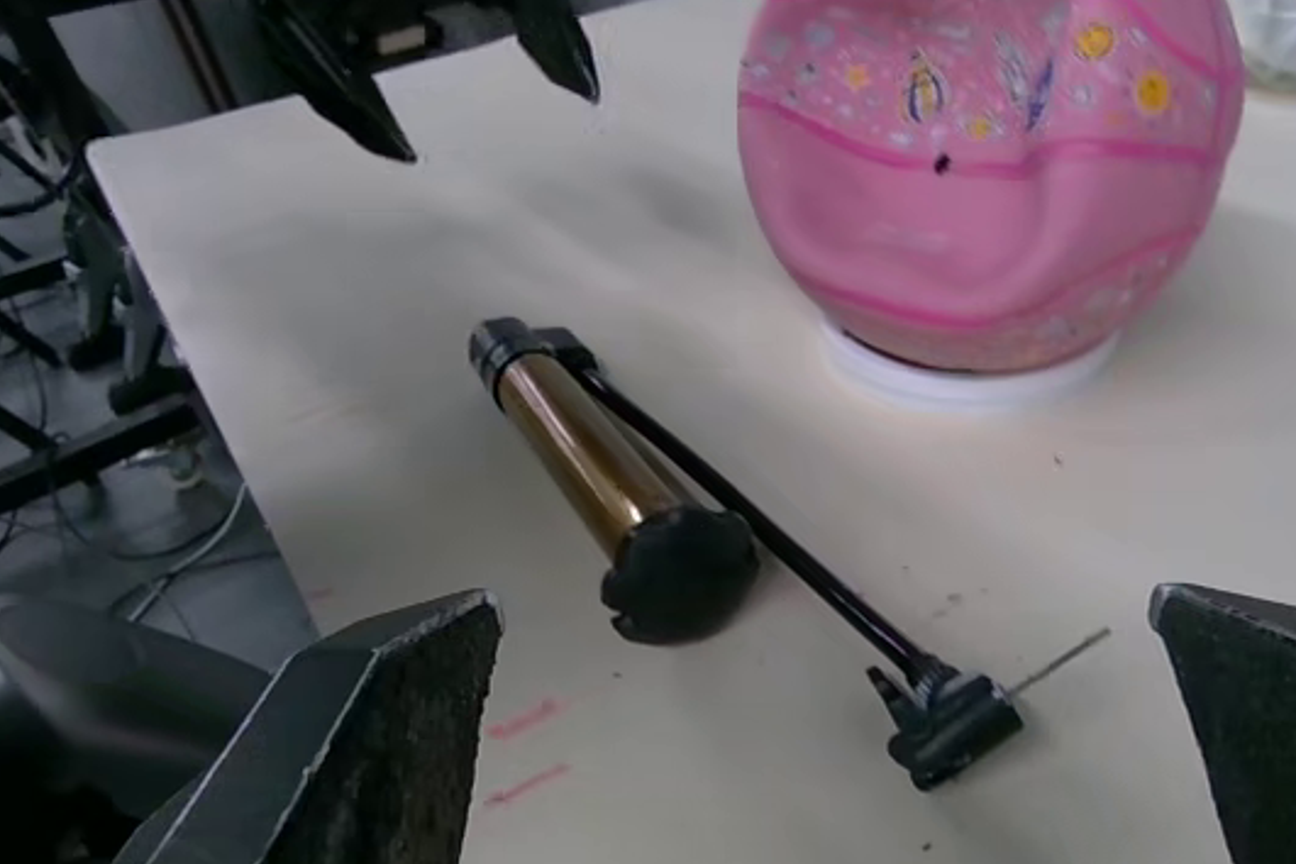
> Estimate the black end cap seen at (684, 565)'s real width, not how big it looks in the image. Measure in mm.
44 mm
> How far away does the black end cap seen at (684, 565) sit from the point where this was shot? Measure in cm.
26.4 cm
